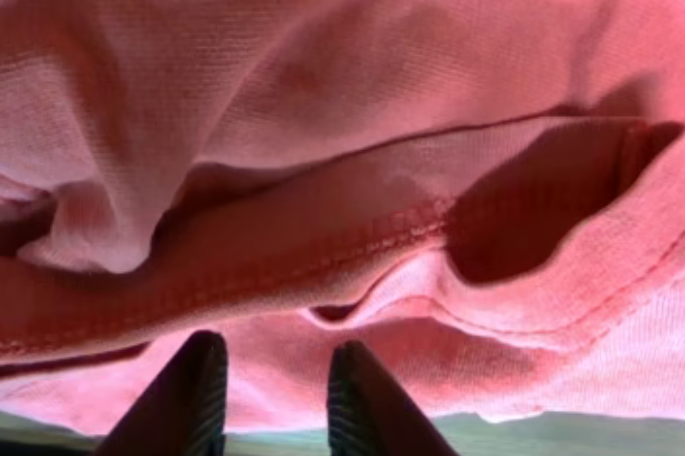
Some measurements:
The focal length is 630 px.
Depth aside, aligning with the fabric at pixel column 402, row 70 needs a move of 2.0 centimeters right and 3.8 centimeters up.
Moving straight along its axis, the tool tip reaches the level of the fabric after 2.5 centimeters.
